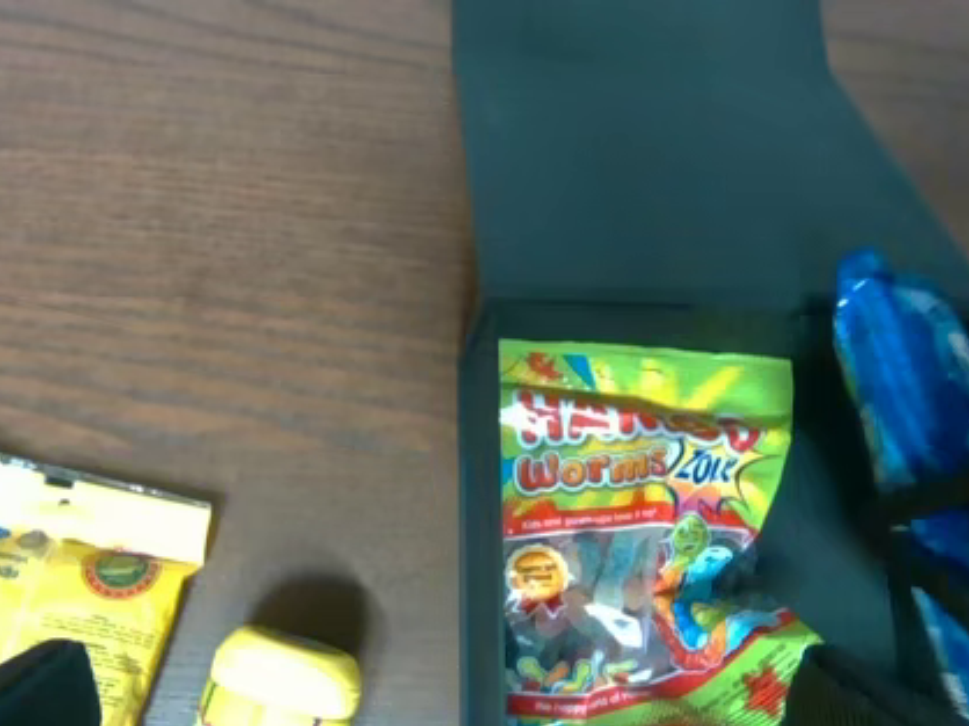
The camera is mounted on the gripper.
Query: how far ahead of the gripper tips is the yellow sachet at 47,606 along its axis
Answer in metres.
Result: 0.152 m ahead.
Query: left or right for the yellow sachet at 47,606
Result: That's left.
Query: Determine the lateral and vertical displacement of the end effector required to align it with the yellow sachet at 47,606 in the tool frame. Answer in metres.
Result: The gripper should go 0.147 m to the left and 0.117 m down.
